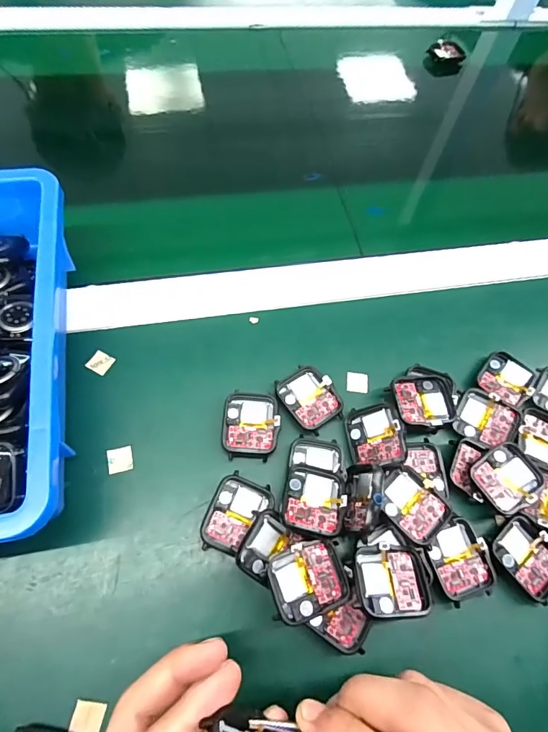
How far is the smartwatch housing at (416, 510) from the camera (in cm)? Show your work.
Edge pixels: (385, 478), (440, 529)
True size ≈ 4.7 cm
Apparent size = √((440 − 385)² + (529 − 478)²) = 75 px
Focal length ≈ 410 px
Distance from the camera = focal length × true size / apparent size = 410 × 4.7 / 75 = 25.7 cm
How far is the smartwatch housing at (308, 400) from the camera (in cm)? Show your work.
Edge pixels: (276, 381), (317, 433)
True size ≈ 4.7 cm
Apparent size = √((317 − 276)² + (433 − 381)²) = 66 px
Distance from the camera = focal length × true size / apparent size = 410 × 4.7 / 66 = 29.2 cm
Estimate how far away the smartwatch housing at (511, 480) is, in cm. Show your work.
Edge pixels: (485, 453), (529, 502)
True size ≈ 4.4 cm
Apparent size = √((529 − 485)² + (502 − 453)²) = 66 px
Distance from the camera = focal length × true size / apparent size = 410 × 4.4 / 66 = 27.3 cm
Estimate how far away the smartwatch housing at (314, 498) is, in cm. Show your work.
Edge pixels: (315, 469), (315, 535)
True size ≈ 4.1 cm
Apparent size = 535 − 469 = 66 px
Distance from the camera = focal length × true size / apparent size = 410 × 4.1 / 66 = 25.5 cm
